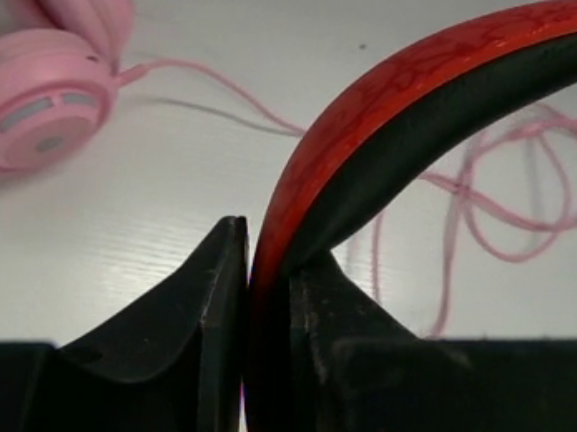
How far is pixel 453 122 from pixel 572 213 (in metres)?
0.552

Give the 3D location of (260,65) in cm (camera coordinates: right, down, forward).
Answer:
(-2.3, -12.2, 51.8)

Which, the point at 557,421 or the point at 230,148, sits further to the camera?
the point at 230,148

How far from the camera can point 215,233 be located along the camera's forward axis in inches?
5.23

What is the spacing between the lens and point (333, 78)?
0.543 meters

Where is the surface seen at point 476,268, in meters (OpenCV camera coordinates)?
(0.157, 0.043, 0.546)

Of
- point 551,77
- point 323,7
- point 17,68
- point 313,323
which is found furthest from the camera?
point 323,7

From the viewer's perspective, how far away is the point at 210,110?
49.0cm

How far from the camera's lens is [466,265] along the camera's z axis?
0.542 meters

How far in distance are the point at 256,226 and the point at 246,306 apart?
14.33 inches

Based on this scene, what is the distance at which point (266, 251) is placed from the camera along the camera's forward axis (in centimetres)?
11.3

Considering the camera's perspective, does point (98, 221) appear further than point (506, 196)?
No

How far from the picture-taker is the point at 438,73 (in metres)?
0.104

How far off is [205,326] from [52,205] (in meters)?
0.370

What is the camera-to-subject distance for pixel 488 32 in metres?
0.108

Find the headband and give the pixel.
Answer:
(456,78)

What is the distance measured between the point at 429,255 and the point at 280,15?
235 mm

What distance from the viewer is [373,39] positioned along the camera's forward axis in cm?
57.2
